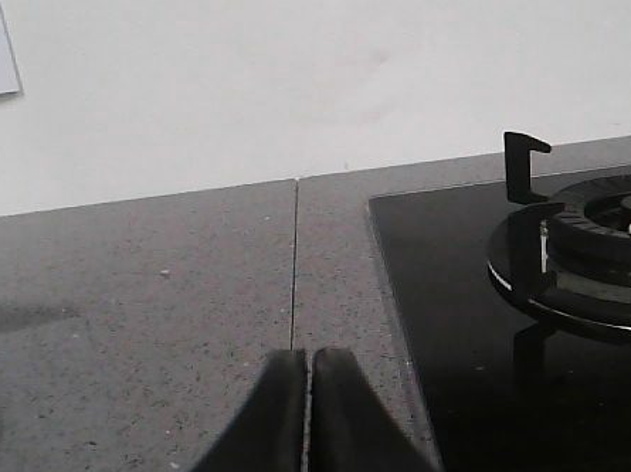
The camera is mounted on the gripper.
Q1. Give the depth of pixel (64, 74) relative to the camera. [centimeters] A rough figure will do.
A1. 62

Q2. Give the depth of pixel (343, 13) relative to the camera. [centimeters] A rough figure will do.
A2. 60

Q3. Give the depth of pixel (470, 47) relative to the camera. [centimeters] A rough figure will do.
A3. 61

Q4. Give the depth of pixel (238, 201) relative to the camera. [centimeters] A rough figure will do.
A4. 60

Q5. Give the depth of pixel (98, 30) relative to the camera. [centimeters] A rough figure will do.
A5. 61

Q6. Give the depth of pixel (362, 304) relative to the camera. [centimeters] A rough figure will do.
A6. 40

